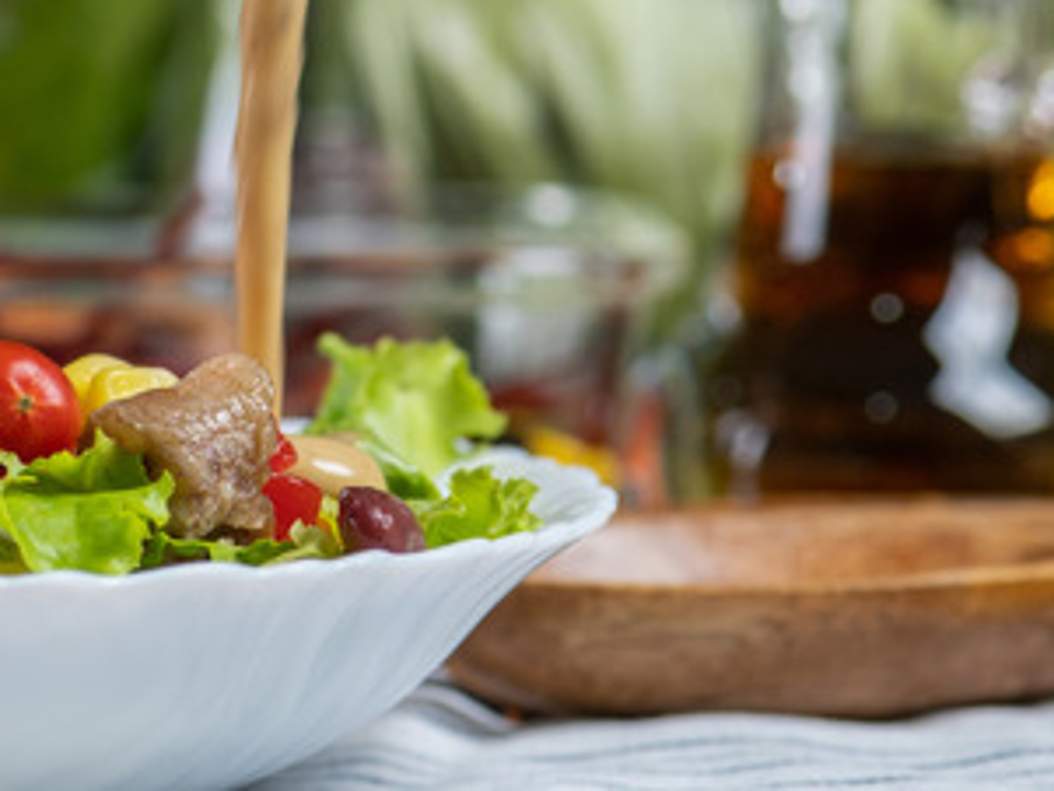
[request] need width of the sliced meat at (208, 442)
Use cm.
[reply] approximately 2.0 centimetres
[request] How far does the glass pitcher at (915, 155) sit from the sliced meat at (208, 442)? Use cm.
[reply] approximately 24.7 centimetres
